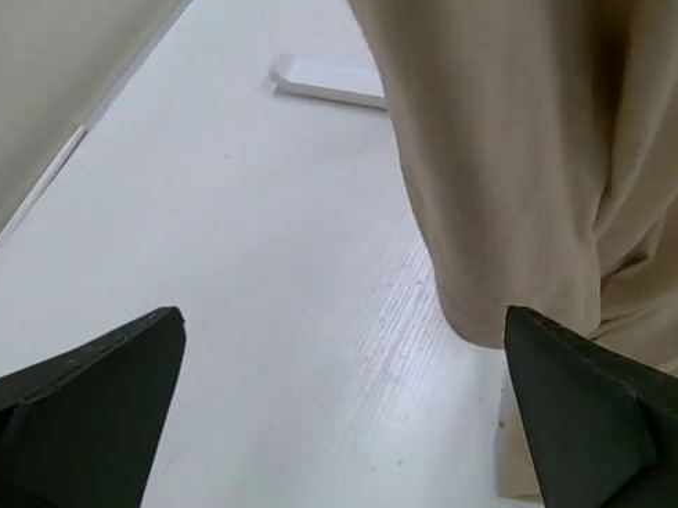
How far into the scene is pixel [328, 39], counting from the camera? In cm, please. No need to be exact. 58
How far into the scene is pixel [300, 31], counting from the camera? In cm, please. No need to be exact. 60
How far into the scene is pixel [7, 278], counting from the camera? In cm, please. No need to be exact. 52
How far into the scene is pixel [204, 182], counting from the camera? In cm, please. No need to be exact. 53
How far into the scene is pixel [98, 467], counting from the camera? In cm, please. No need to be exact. 11
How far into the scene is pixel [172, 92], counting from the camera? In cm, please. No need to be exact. 59
